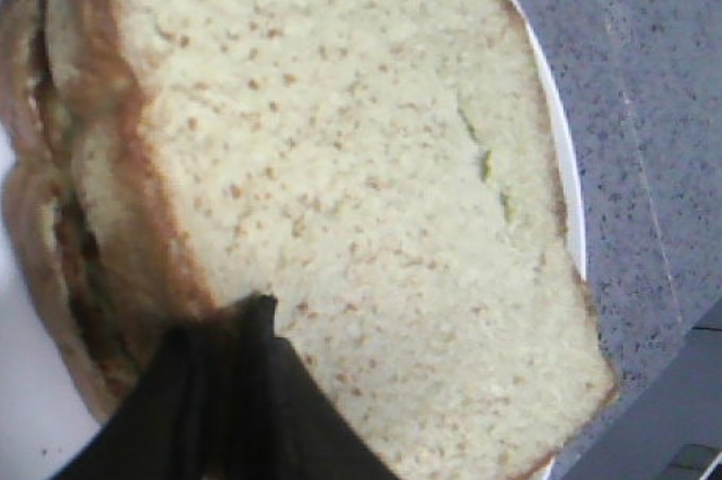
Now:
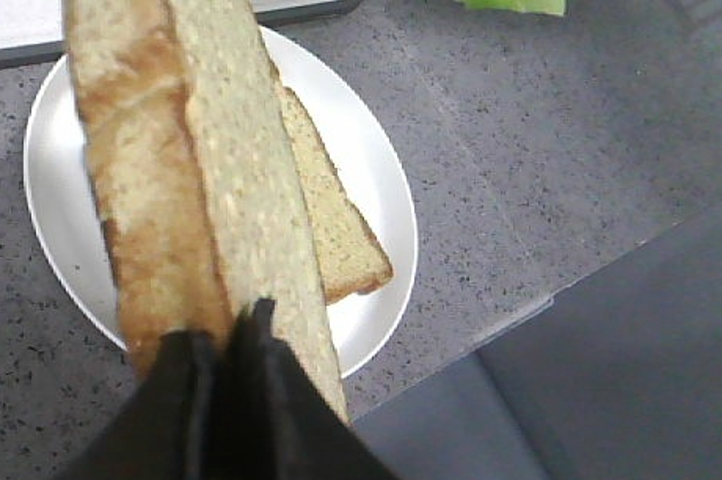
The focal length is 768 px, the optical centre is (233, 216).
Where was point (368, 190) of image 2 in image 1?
hidden
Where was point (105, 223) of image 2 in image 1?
moved
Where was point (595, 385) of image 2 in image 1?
hidden
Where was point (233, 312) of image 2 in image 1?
moved
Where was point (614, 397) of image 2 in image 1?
hidden
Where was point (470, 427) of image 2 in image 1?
hidden
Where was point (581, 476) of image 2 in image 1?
hidden
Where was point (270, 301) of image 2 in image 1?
moved
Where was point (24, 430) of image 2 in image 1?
out of view
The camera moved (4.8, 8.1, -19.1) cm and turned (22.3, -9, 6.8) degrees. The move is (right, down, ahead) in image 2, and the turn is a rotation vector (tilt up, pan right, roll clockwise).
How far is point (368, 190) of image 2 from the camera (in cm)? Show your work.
In image 1: hidden, so can't triangulate
Depth by eye: about 37.9 cm
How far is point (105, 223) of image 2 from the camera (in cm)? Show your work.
In image 1: it moved, so can't triangulate
Depth by eye: about 12.0 cm
